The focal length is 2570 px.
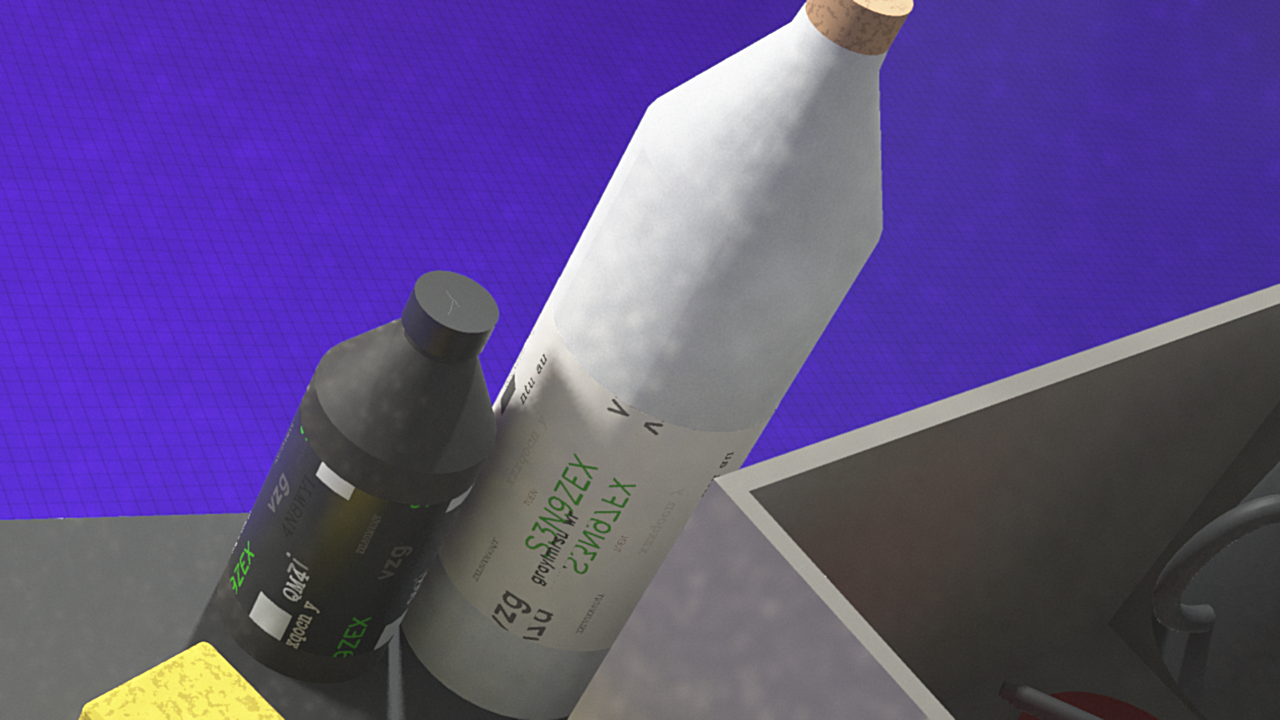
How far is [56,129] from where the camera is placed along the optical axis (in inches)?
83.23

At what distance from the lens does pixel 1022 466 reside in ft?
2.938

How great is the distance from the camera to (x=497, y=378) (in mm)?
2112

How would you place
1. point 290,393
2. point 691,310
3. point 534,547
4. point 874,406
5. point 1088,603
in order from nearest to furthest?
point 691,310 < point 534,547 < point 1088,603 < point 290,393 < point 874,406

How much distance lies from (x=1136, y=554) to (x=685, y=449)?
0.971ft

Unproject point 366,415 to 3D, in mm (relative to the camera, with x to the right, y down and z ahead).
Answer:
(-91, 19, 856)

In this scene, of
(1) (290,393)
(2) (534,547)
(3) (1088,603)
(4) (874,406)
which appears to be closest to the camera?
(2) (534,547)

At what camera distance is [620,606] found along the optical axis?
922mm

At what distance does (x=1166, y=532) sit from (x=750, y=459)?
3.567 feet

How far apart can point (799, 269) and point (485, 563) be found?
0.576 ft

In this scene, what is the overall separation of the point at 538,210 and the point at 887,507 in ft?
4.923

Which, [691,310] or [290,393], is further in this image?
[290,393]

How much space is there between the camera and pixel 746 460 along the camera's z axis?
7.114ft

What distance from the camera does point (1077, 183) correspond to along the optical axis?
9.071ft

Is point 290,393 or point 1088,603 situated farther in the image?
point 290,393

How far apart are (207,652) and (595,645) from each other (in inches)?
5.87

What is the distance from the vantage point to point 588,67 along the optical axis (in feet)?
8.293

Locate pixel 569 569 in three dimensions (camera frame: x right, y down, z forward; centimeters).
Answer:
(-2.5, 7.4, 90.4)

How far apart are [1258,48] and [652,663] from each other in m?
2.608

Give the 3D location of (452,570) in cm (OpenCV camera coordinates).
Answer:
(-6.8, 7.6, 93.2)

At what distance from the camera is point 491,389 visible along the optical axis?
6.883 ft

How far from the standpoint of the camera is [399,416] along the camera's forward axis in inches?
33.66
